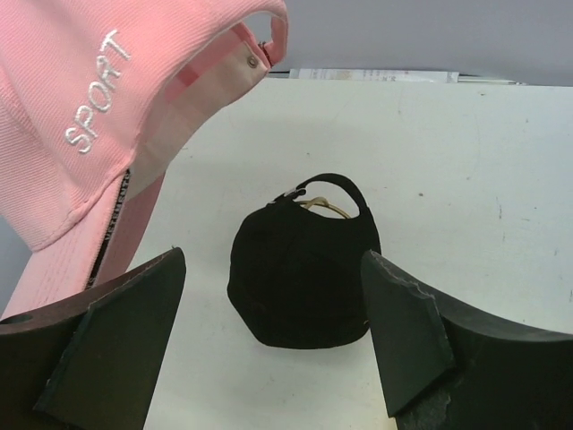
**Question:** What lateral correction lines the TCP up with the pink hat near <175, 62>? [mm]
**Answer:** 35 millimeters left

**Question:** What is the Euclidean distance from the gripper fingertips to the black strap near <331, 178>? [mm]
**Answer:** about 221 millimeters

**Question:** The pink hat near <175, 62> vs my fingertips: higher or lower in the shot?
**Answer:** higher

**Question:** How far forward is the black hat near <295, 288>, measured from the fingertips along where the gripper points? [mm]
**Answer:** about 68 millimeters

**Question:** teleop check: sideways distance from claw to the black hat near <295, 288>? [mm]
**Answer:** 14 millimeters right

